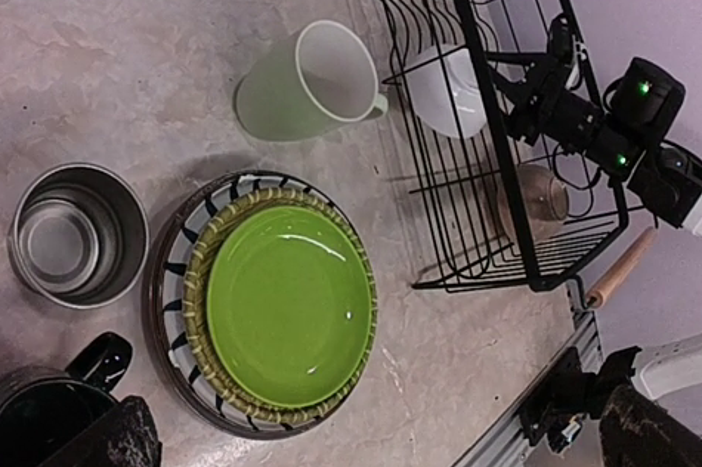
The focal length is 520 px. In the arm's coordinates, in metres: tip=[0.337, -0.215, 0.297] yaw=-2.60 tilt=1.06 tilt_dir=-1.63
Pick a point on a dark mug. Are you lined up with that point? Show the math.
Dark mug: pixel (39, 407)
Spot straight below the gripper: (82, 362)
Gap right in the picture: about -0.031 m
Gap up in the picture: about -0.024 m
Picture right, in the arm's axes = (cos(yaw), sin(yaw)) = (cos(-2.60), sin(-2.60)) = (-0.857, -0.516)
Picture up, in the arm's axes = (-sin(yaw), cos(yaw)) = (0.516, -0.857)
Move = gap right * picture right + gap up * picture up = -0.031 * (-0.857, -0.516) + (-0.024) * (0.516, -0.857) = (0.014, 0.037) m
New position = tip + move = (0.337, -0.215) + (0.014, 0.037) = (0.351, -0.178) m
Length of the move = sqrt(0.014^2 + 0.037^2) = 0.040 m
Lined up (within 0.02 m)? 0.040 >= 0.02, so no
